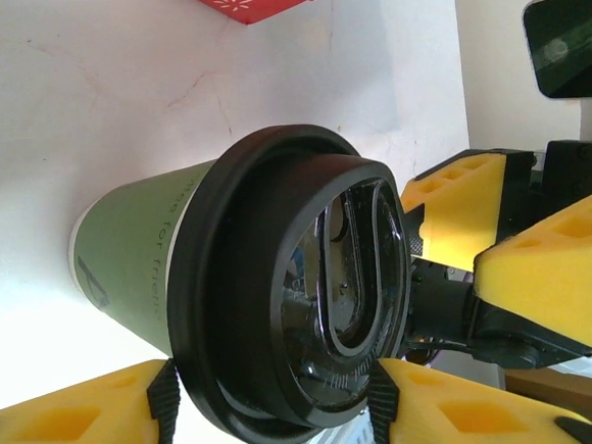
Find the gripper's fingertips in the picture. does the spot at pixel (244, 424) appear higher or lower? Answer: lower
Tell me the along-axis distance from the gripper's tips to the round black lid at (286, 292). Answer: approximately 10 mm
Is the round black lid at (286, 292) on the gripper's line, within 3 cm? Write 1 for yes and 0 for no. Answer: 1
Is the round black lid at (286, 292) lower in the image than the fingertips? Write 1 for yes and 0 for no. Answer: 0
